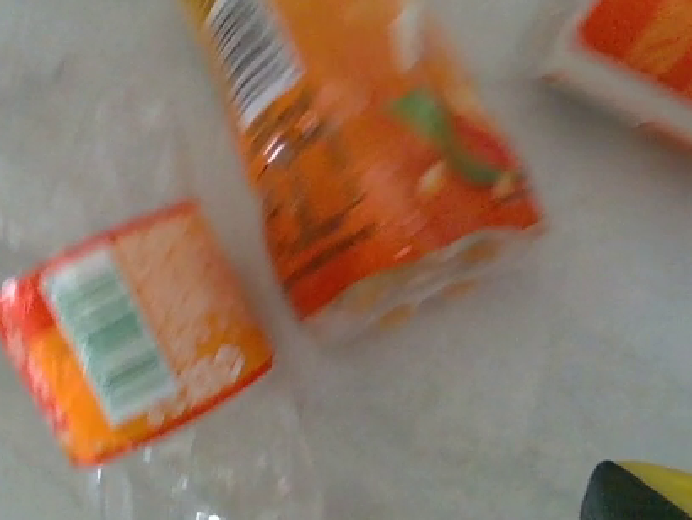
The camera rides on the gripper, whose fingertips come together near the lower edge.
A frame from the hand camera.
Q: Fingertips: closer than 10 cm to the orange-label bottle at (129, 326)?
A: yes
